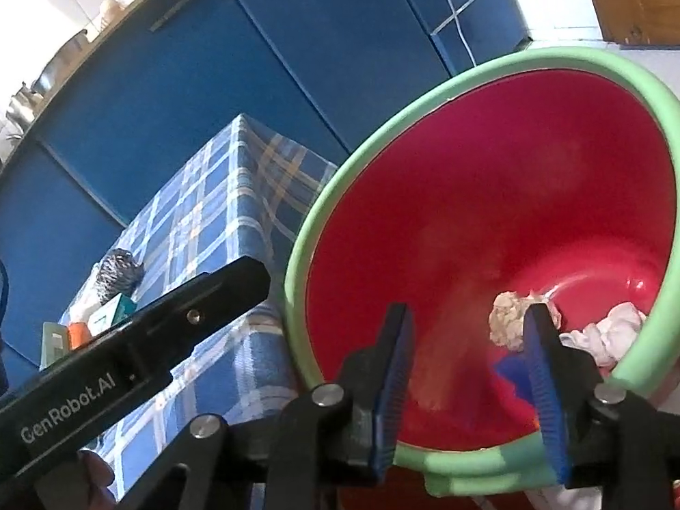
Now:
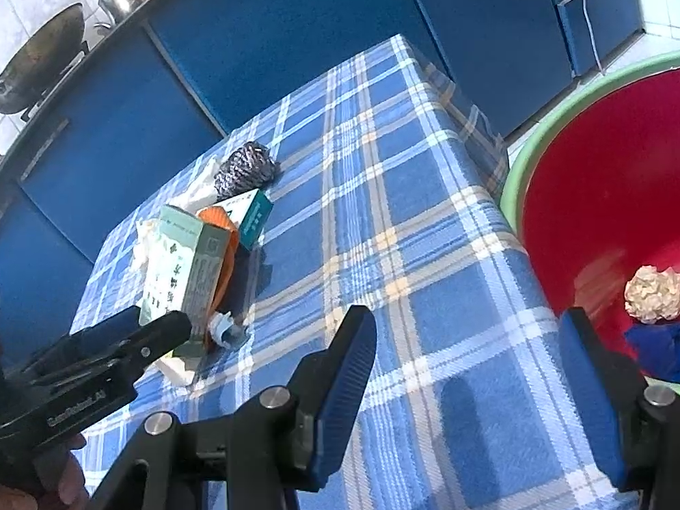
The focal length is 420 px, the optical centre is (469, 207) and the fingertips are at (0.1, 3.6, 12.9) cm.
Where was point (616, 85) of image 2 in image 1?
[397, 131]
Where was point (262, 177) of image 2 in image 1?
[127, 280]
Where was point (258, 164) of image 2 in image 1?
[121, 269]
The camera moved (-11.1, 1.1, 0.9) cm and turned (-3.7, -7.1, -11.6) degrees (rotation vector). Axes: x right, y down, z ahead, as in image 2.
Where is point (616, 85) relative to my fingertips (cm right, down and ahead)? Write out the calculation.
In image 1: (397, 131)
Lens distortion: too large to triangulate
Depth ≈ 28.8 cm
Right of the camera ≈ 10.9 cm
Down from the camera ≈ -9.0 cm
From the fingertips = (right, down, depth) - fingertips = (10.9, -9.0, 28.8) - (0.1, 3.6, 12.9) = (10.8, -12.6, 15.9) cm
Between the fingers? no
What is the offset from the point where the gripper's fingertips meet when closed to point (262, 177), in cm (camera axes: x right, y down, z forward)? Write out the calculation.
In image 1: (127, 280)
Lens distortion: too large to triangulate
Depth ≈ 31.9 cm
Right of the camera ≈ -17.2 cm
Down from the camera ≈ -2.5 cm
From the fingertips = (right, down, depth) - fingertips = (-17.2, -2.5, 31.9) - (0.1, 3.6, 12.9) = (-17.3, -6.1, 19.0) cm
Between the fingers? no
